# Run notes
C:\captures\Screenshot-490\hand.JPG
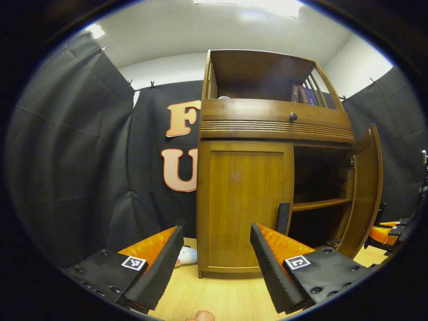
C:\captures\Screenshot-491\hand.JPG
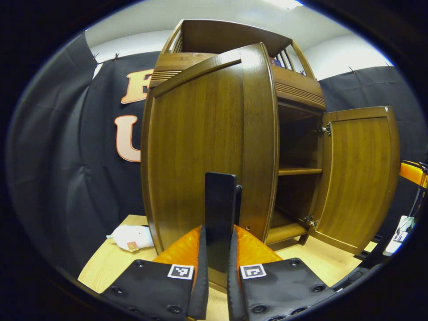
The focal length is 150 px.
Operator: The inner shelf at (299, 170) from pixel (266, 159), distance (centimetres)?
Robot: 34.5
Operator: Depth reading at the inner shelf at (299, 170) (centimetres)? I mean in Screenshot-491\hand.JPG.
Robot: 39.1
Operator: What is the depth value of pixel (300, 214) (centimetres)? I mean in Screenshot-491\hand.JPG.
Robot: 50.0
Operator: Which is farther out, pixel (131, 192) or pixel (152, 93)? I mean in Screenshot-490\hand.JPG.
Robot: pixel (152, 93)
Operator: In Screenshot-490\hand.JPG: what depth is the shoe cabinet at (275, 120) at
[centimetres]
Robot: 39.5
